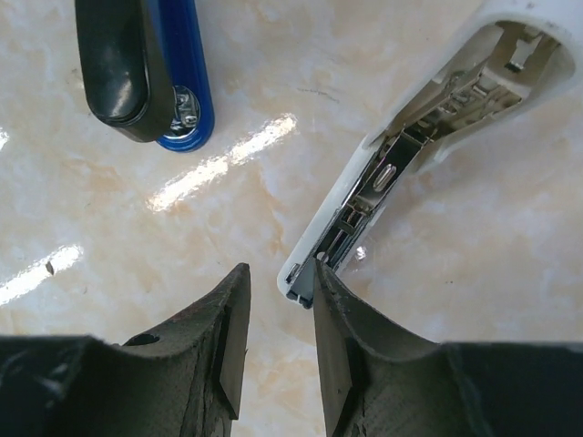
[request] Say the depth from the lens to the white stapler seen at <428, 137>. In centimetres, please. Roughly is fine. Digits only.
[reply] 14
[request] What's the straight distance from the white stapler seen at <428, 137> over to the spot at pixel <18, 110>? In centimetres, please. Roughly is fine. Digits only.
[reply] 23
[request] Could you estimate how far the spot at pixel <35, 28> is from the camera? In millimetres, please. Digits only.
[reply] 196
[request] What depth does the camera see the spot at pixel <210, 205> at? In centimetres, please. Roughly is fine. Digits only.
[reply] 21
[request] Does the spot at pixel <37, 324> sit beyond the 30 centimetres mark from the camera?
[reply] No.
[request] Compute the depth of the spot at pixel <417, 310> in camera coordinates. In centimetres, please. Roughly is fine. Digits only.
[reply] 21
